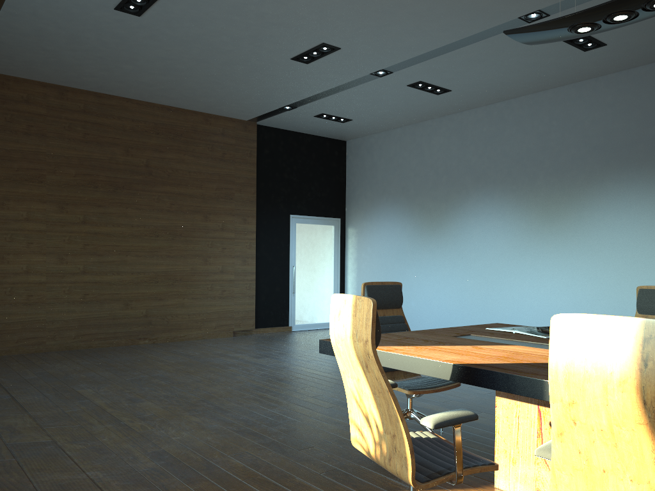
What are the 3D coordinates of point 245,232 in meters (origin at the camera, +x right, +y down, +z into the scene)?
(-1.42, -0.68, 9.77)

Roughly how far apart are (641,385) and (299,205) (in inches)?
370

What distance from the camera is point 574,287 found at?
7580 millimetres

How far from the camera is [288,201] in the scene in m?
10.4

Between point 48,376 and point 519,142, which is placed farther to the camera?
point 519,142

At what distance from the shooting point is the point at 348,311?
2360 millimetres

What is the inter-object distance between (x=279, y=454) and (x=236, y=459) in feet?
0.95

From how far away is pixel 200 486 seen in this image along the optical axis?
10.4ft

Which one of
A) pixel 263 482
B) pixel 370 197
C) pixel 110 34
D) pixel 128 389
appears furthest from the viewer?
pixel 370 197

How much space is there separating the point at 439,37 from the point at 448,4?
769 millimetres

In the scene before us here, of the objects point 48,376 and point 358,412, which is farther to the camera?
point 48,376

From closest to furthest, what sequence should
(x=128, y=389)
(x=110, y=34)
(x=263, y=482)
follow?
(x=263, y=482)
(x=128, y=389)
(x=110, y=34)

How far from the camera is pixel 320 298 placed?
11.0 m

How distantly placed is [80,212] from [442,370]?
6.92 metres

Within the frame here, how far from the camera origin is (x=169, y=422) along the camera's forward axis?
4419mm

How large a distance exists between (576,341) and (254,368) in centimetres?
553

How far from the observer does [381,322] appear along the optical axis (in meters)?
4.23

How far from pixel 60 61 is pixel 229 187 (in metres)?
3.29

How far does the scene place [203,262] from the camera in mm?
9288

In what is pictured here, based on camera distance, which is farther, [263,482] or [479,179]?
[479,179]

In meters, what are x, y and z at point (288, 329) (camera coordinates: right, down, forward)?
(-0.72, 1.07, 10.44)

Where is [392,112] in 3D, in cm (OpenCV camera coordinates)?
(104, -257, 912)

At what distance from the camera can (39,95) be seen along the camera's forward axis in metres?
7.74
